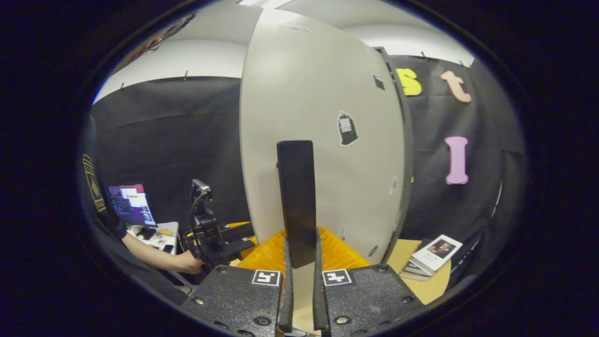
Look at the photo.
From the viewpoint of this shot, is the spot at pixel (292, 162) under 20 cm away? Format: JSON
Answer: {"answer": true}
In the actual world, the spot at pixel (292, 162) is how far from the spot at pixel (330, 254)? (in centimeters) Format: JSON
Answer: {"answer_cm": 8.5}
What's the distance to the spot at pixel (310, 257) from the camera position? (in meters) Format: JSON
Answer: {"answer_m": 0.127}
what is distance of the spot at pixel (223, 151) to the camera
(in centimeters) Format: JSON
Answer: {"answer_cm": 73.6}
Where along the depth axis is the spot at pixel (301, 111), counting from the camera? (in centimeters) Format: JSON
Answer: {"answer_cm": 15.0}
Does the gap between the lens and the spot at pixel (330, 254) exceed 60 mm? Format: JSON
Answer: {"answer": true}
